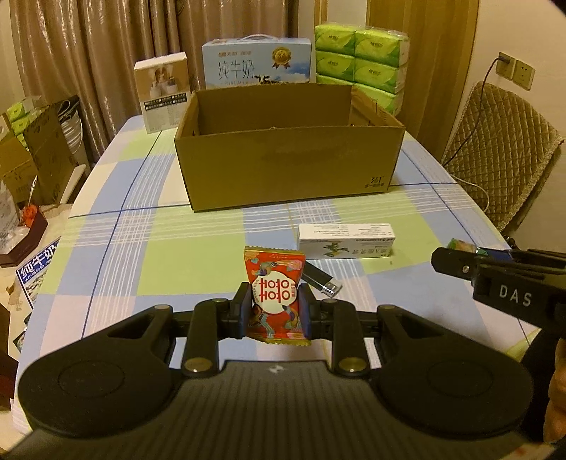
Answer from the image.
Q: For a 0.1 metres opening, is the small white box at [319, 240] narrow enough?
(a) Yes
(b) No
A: a
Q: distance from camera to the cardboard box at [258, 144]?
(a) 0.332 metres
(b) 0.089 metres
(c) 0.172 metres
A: a
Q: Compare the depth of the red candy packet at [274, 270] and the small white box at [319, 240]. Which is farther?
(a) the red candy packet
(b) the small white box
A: b
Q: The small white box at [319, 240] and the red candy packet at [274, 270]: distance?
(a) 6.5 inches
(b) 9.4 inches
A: a
